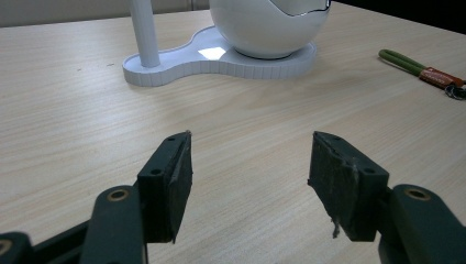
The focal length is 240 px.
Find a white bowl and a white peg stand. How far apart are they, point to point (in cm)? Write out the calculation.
White bowl: at (267, 28), depth ~ 23.3 cm
White peg stand: at (208, 56), depth ~ 27.7 cm
Gap in the image plane ~ 6.4 cm
Depth gap = 27.7 - 23.3 = 4.4 cm
Straight-line distance = sqrt(gap in the image plane**2 + depth gap**2) = sqrt(6.4**2 + 4.4**2) = 7.8 cm
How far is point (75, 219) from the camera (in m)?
0.13
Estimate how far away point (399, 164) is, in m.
0.18
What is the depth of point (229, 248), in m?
0.12
